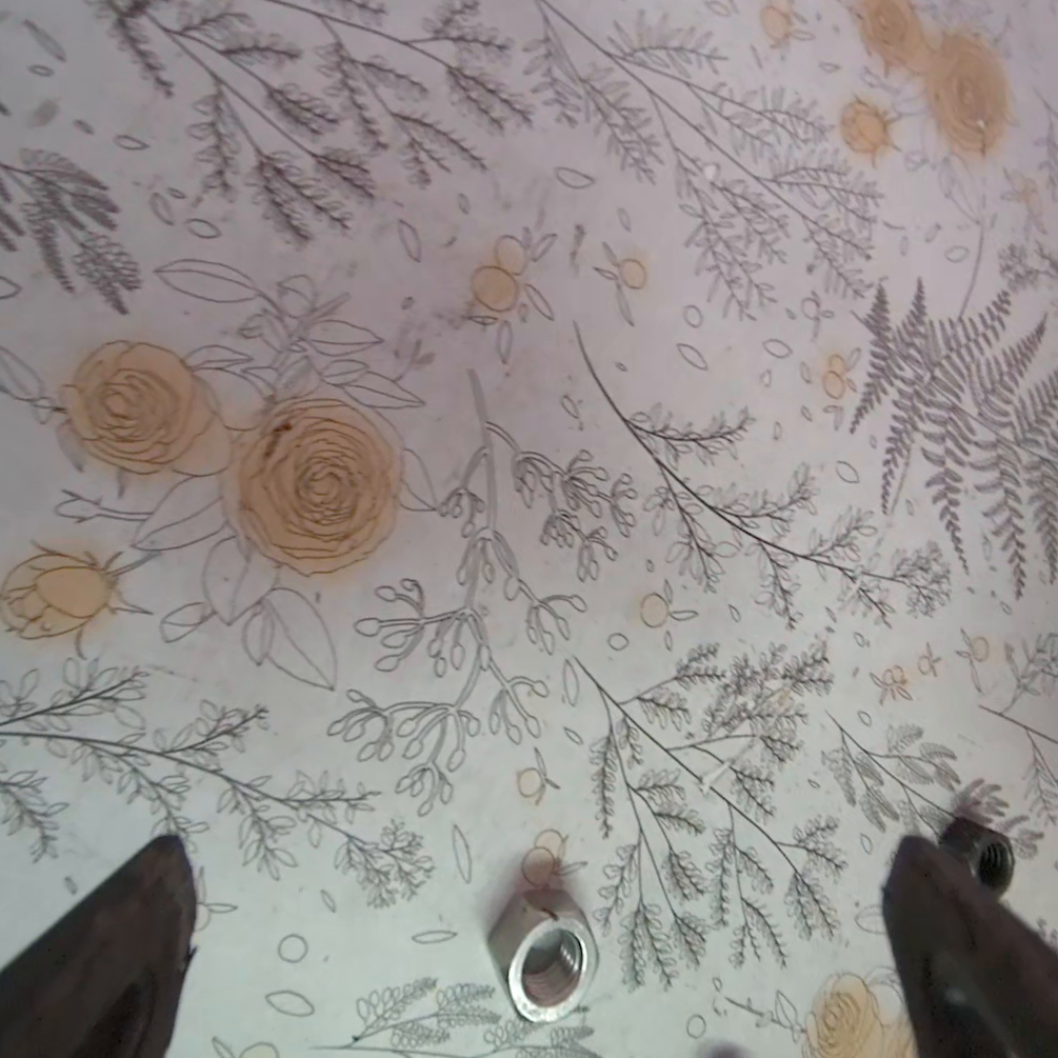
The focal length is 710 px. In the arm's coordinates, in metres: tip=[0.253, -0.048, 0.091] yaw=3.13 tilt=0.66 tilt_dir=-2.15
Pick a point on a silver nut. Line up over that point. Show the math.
Silver nut: at (541, 941)
Spot straight below the gripper: (400, 720)
Offset right in the picture ≈ 0.034 m
Offset up in the picture ≈ -0.051 m
Picture right, in the arm's axes = (cos(yaw), sin(yaw)) = (cos(3.13), sin(3.13)) = (-1.000, 0.012)
Picture up, in the arm's axes = (-sin(yaw), cos(yaw)) = (-0.012, -1.000)
Move = offset right × picture right + offset up × picture up = 0.034 × (-1.000, 0.012) + (-0.051) × (-0.012, -1.000) = (-0.033, 0.051) m
New position = tip + move = (0.253, -0.048) + (-0.033, 0.051) = (0.220, 0.003) m
Distance to move = √((-0.033)² + 0.051²) = 0.061 m
Lined up before moving (within 0.02 m)? 0.061 ≥ 0.02, so no
